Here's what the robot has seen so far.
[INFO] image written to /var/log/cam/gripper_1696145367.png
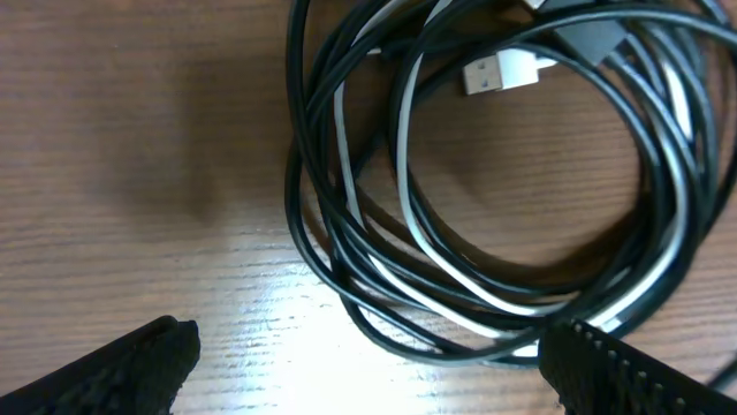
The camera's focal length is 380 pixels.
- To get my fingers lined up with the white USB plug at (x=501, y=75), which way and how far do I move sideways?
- 4.6 cm right
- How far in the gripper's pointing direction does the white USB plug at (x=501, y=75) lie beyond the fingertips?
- about 6.6 cm
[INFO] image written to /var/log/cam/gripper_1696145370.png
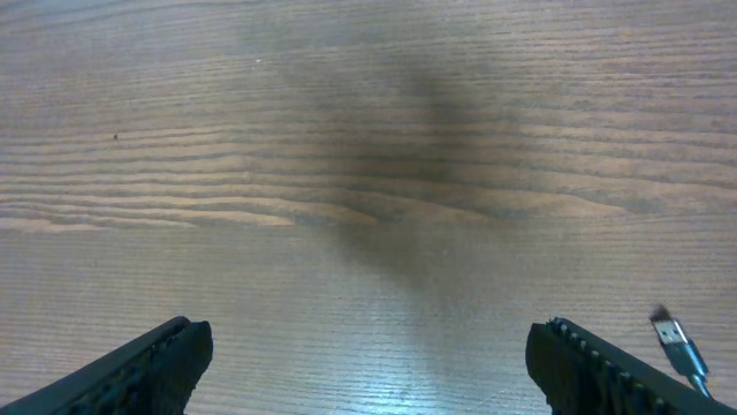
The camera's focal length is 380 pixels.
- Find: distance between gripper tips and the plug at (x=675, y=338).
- about 21.9 cm
